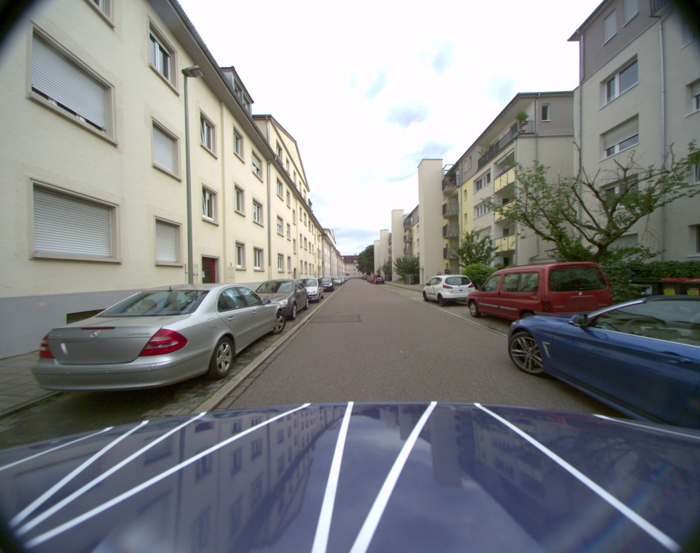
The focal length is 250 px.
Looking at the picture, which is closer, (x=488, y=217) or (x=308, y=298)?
(x=308, y=298)

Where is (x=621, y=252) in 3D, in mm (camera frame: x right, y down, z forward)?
(11255, -1133, 10235)

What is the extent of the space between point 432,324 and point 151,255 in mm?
9174

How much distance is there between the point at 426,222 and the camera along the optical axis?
3144 centimetres

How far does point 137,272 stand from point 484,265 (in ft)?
71.4

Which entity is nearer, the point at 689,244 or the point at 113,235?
the point at 113,235

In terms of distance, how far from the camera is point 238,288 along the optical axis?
13.1 metres

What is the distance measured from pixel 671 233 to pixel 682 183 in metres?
2.24

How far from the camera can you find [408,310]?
11.5 meters

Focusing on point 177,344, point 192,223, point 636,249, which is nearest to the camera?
point 177,344

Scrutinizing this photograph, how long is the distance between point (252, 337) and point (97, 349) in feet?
7.91

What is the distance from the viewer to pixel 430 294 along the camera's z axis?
43.6 feet

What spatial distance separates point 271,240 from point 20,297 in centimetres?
1380

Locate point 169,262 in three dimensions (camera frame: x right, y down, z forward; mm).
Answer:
(-6324, -573, 8536)

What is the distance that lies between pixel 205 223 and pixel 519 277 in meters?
11.7

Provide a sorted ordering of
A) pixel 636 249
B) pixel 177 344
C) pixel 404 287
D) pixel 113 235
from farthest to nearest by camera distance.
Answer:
pixel 404 287 → pixel 636 249 → pixel 113 235 → pixel 177 344

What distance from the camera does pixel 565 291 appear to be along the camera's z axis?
246 inches

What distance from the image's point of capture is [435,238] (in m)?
31.5

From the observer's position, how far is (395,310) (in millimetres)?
11589

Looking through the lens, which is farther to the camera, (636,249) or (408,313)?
(636,249)

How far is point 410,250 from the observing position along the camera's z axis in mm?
57149

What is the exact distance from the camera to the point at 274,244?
18783 millimetres

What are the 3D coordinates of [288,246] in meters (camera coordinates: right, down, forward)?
(-5.79, -2.96, 22.48)
